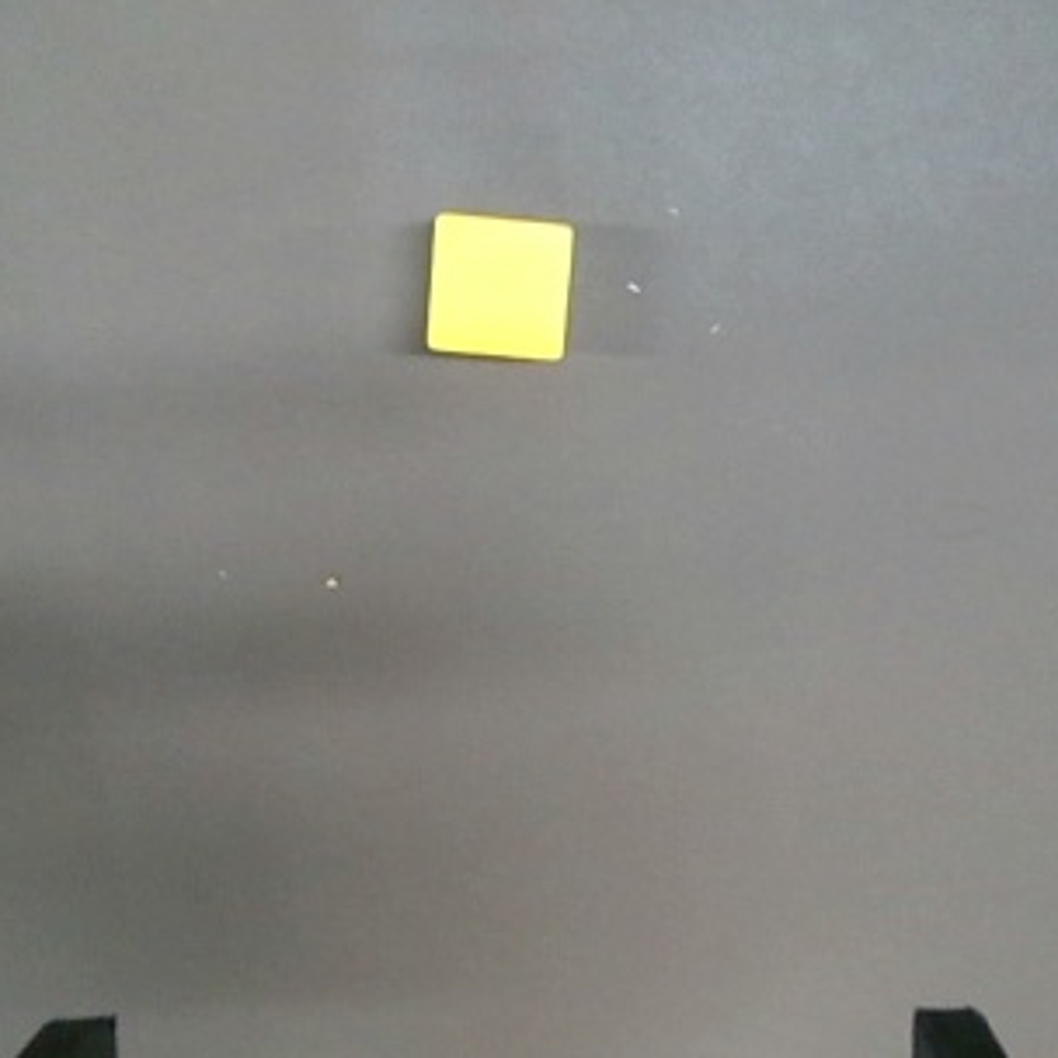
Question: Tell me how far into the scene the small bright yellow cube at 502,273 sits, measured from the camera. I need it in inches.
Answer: I'd say 19 in.

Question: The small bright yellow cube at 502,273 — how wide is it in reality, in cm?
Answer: roughly 5 cm

